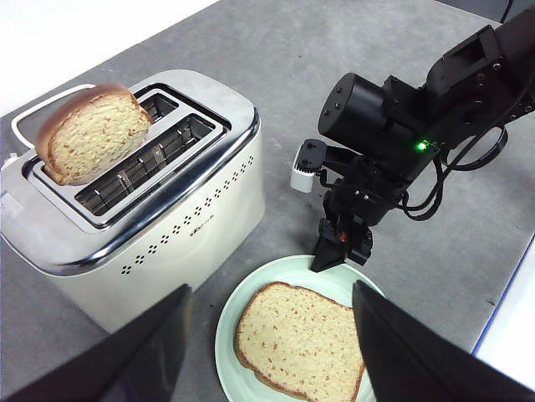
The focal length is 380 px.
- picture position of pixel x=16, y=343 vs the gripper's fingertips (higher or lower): lower
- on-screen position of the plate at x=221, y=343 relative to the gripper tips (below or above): below
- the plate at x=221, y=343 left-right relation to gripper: left
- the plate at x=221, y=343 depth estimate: 427 mm
